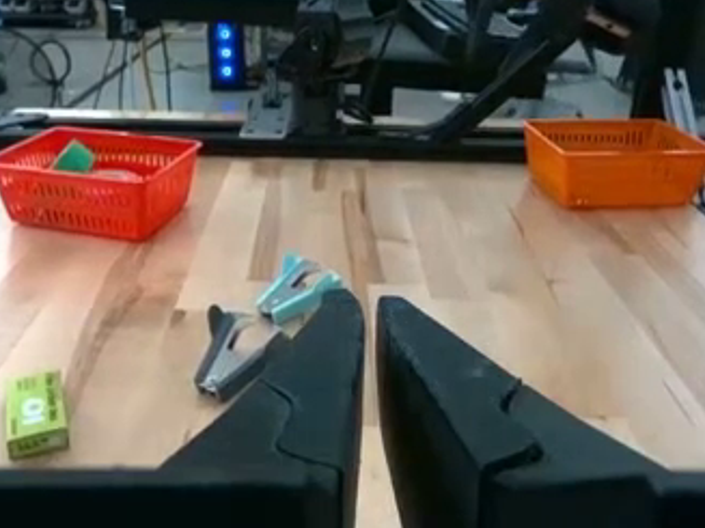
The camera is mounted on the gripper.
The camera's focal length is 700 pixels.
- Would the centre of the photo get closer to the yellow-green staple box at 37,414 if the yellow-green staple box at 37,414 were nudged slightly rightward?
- yes
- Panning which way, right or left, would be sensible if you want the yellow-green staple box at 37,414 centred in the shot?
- left
